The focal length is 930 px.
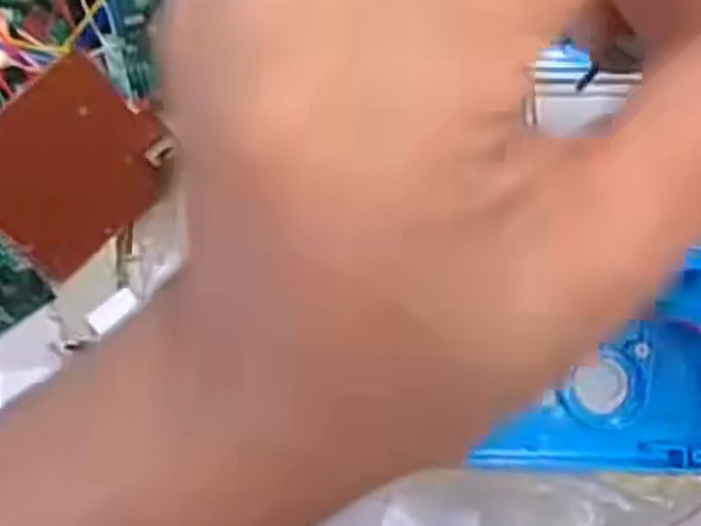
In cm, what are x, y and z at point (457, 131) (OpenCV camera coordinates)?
(1.1, -1.3, 9.4)

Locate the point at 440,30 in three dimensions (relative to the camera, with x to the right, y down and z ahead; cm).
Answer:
(0.9, -2.3, 9.4)

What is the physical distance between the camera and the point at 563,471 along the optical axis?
35.2cm

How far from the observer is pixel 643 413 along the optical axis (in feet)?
1.16

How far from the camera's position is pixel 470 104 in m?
0.09

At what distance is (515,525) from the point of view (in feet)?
1.19

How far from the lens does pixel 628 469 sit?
353mm

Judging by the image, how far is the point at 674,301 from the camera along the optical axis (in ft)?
1.15

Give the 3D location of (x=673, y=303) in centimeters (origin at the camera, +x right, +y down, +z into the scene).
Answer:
(11.7, 1.4, 34.9)

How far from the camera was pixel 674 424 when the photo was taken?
350mm

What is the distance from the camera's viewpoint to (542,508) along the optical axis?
35.6cm

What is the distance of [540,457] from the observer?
35.5cm
